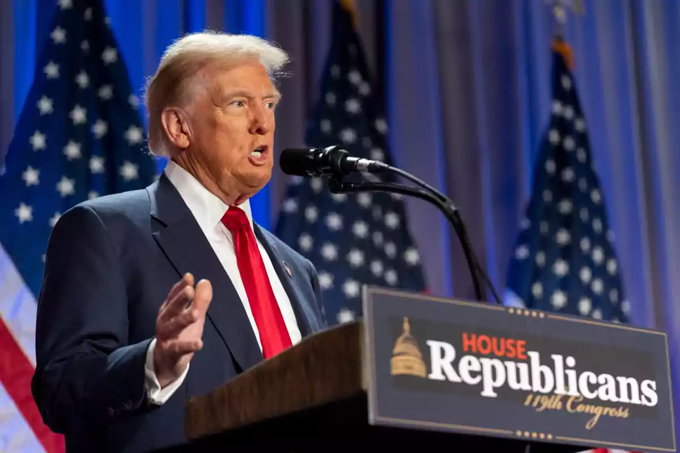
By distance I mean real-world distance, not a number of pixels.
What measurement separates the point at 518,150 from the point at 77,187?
287 cm

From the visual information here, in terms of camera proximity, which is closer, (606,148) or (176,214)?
(176,214)

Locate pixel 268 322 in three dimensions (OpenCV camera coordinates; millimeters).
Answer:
(-135, 182, 3793)

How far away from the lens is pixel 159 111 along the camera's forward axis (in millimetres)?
4527

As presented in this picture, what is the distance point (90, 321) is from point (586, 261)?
5.87 metres

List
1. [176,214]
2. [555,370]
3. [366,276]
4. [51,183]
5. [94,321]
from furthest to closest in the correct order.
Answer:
[366,276] > [51,183] > [176,214] > [94,321] > [555,370]

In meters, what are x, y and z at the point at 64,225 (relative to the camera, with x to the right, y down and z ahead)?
(-0.51, 0.00, 3.69)

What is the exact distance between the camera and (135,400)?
9.49ft

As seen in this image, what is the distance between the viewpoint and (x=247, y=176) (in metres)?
4.26

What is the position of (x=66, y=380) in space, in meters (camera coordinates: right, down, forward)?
(-0.43, 0.24, 3.12)

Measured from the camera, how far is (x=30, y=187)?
254 inches

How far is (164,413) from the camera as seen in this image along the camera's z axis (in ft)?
11.0

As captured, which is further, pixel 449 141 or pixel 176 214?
pixel 449 141

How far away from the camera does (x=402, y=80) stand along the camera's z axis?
8.55m

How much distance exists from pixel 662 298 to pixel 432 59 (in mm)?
1683

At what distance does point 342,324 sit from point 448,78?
6499 millimetres

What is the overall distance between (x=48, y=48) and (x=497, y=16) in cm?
301

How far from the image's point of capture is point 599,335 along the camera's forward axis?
274 cm

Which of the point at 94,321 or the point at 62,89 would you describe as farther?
the point at 62,89

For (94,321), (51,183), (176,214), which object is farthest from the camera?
(51,183)

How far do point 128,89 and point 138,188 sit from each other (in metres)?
0.41

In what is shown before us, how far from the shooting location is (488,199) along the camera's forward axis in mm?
8711

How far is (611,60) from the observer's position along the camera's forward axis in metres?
9.70
